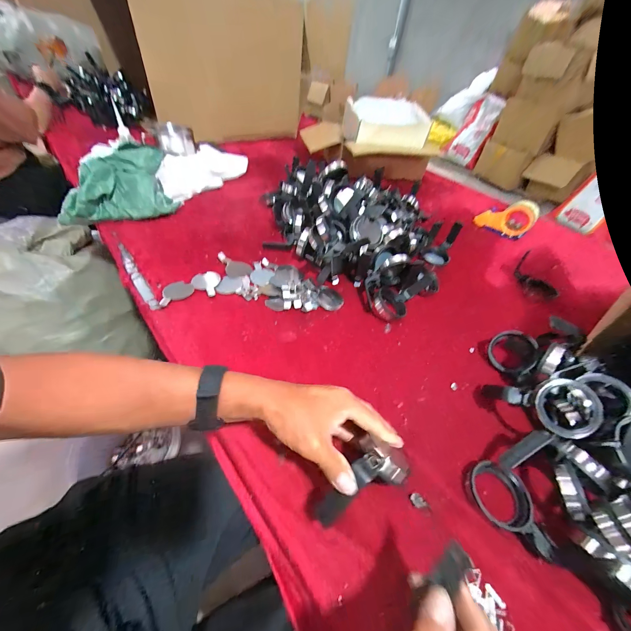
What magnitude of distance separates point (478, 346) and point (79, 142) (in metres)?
1.752

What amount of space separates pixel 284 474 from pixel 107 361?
0.239m

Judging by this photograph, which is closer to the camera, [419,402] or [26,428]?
[26,428]

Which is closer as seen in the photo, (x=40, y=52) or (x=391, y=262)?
(x=391, y=262)

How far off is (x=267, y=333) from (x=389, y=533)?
1.110 ft

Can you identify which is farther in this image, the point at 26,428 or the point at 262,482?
the point at 262,482

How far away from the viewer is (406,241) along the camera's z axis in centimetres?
65.2

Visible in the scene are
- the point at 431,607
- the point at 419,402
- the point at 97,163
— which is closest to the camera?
the point at 431,607

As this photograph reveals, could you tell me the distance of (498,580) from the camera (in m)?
0.295

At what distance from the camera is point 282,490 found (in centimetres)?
32.5

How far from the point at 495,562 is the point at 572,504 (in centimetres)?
11.5

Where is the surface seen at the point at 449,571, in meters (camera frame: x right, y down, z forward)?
(0.106, 0.204, 0.215)

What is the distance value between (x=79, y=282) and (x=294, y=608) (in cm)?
100.3

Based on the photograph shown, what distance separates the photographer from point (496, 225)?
0.882 meters

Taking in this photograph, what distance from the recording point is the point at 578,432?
34.8cm

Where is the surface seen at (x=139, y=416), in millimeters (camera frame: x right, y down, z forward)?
(-177, 102, 272)

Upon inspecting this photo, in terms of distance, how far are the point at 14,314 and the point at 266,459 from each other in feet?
2.828

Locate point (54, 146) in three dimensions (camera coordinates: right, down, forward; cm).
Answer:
(-110.8, -71.5, 114.6)

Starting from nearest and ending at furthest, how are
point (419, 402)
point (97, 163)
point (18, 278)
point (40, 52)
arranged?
point (419, 402), point (97, 163), point (18, 278), point (40, 52)

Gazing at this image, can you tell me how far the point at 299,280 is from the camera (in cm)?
57.7

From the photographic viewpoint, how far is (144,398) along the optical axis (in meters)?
0.271

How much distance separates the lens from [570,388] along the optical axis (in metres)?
0.400

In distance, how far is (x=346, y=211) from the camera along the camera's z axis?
64.6 cm
